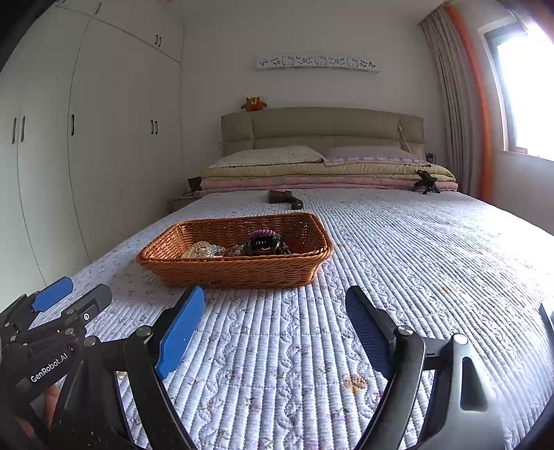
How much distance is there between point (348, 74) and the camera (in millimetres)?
1533

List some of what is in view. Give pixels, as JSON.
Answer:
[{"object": "wardrobe", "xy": [87, 145]}]

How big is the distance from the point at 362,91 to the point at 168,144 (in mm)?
1882

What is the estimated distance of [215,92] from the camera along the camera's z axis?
1.72m

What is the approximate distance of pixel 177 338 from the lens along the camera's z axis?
0.07 meters

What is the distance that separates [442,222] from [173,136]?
216.0cm

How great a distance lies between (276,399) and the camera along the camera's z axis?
13.7cm

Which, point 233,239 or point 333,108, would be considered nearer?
point 233,239

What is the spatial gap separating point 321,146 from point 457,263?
1520mm

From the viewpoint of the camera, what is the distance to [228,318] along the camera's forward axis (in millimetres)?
238

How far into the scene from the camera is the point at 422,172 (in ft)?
3.30

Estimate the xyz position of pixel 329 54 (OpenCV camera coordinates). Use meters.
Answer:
(0.510, -1.677, 1.458)

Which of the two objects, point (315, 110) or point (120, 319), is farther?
point (315, 110)

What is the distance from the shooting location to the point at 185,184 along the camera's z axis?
2.02 metres

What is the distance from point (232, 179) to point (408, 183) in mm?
1085

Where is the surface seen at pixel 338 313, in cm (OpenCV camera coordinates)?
(7.6, 10.0, 23.7)

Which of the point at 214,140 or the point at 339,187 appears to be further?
the point at 214,140

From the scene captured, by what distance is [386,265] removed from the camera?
0.33 m
